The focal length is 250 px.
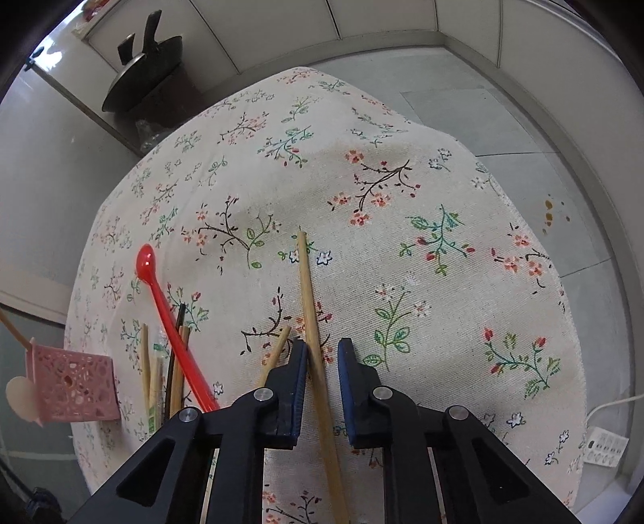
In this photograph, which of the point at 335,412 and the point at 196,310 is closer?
the point at 335,412

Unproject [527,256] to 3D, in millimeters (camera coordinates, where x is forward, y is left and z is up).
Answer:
(104, -115, 15)

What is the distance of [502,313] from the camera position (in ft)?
0.333

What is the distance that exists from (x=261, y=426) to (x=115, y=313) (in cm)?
22.3

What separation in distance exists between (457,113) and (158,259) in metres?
0.687

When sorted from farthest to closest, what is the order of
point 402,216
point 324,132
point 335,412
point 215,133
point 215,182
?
point 215,133 > point 215,182 > point 324,132 > point 402,216 > point 335,412

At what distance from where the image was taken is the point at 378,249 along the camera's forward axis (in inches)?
5.24

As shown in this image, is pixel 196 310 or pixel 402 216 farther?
pixel 196 310

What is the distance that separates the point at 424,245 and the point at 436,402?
82mm

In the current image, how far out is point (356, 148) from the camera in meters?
0.147

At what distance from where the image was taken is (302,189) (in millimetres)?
152

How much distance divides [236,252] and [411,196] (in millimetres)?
118

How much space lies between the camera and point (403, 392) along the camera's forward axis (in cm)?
10.8

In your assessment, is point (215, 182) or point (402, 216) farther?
point (215, 182)

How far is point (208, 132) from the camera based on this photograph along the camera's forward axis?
0.212m

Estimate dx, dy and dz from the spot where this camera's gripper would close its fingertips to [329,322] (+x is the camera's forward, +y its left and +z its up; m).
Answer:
(0.001, -0.002, 0.016)

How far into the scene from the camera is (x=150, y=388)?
15.2 cm

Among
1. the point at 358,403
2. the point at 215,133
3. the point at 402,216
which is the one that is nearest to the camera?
the point at 358,403

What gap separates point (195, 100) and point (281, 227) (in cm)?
83.0

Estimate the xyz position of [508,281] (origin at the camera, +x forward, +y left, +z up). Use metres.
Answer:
(0.105, -0.098, 0.001)

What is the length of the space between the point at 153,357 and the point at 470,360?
0.716ft

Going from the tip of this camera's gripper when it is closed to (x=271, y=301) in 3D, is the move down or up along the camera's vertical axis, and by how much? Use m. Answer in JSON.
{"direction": "up", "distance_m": 0.026}

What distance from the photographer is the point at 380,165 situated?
146mm

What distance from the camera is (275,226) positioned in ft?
0.504

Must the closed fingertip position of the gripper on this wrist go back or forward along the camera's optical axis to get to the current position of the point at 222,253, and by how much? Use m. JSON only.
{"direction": "forward", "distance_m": 0.032}

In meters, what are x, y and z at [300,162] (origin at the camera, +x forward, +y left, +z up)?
(0.155, 0.016, 0.082)

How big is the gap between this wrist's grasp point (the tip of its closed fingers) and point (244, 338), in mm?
50
